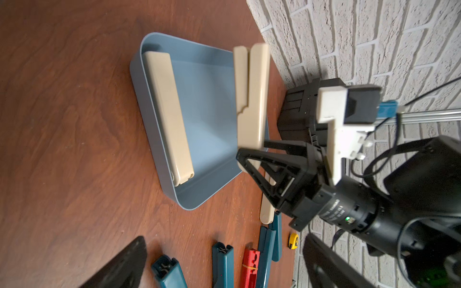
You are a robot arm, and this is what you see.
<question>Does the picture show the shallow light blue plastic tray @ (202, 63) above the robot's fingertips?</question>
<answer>yes</answer>
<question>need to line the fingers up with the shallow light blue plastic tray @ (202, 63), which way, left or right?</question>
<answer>left</answer>
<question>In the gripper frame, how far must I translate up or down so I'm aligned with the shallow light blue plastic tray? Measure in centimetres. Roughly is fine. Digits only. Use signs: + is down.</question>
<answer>-8</answer>
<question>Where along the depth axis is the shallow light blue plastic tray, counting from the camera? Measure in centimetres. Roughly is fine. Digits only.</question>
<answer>27</answer>
